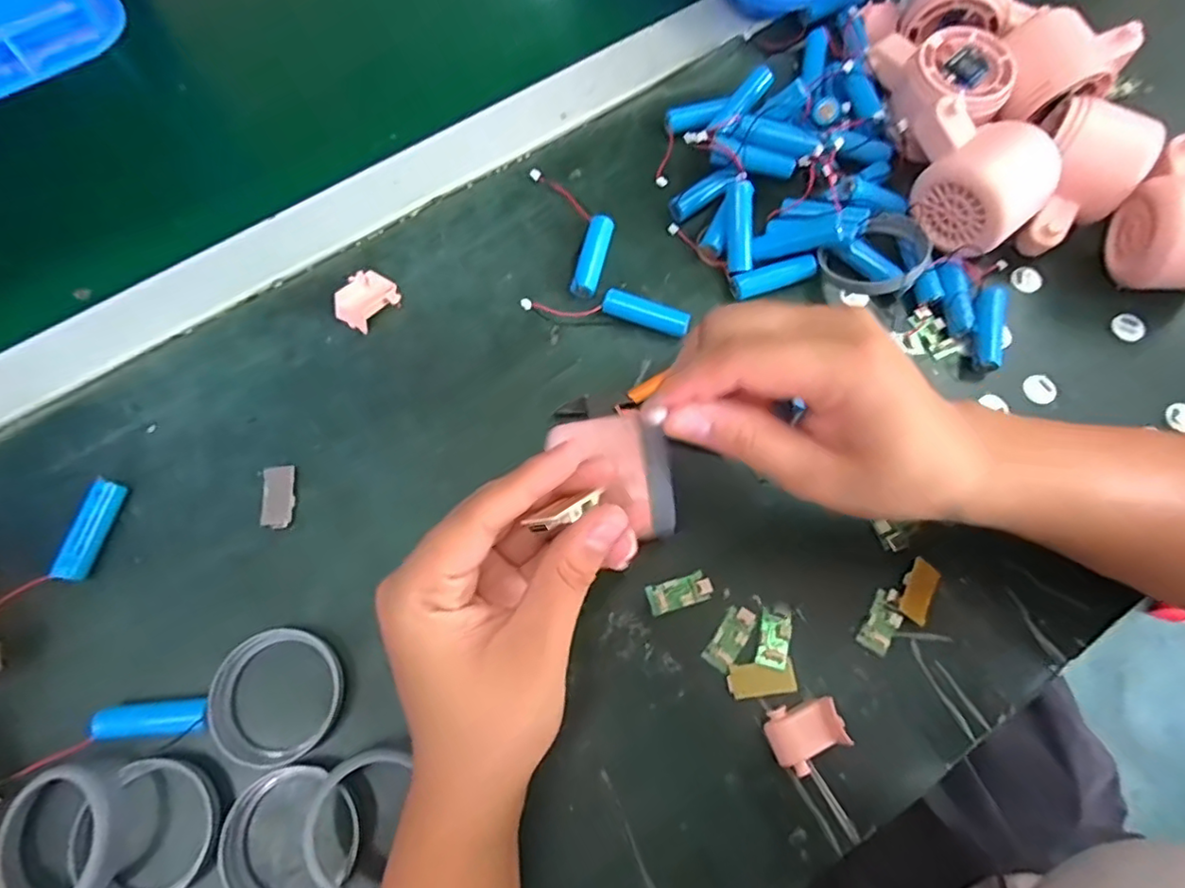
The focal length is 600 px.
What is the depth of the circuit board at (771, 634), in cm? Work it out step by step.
Opposite edges: (780, 605), (771, 668)
Actual span ≈ 3.1 cm
Apparent span = sqrt((780 - 771)^2 + (668 - 605)^2) = 64 px
Distance from the camera = focal length * actual span / apparent span = 600 * 3.1 / 64 = 29.1 cm
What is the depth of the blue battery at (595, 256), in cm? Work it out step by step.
Opposite edges: (604, 214), (580, 297)
Actual span ≈ 5.0 cm
Apparent span = sqrt((604 - 580)^2 + (297 - 214)^2) = 86 px
Distance from the camera = focal length * actual span / apparent span = 600 * 5.0 / 86 = 34.9 cm
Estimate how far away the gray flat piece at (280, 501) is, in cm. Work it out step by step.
Opposite edges: (279, 466), (277, 530)
Actual span ≈ 3.3 cm
Apparent span = sqrt((279 - 277)^2 + (530 - 466)^2) = 64 px
Distance from the camera = focal length * actual span / apparent span = 600 * 3.3 / 64 = 30.9 cm
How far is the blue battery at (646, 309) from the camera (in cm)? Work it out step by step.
Opposite edges: (603, 298), (689, 327)
Actual span ≈ 5.1 cm
Apparent span = sqrt((689 - 603)^2 + (327 - 298)^2) = 91 px
Distance from the camera = focal length * actual span / apparent span = 600 * 5.1 / 91 = 33.6 cm
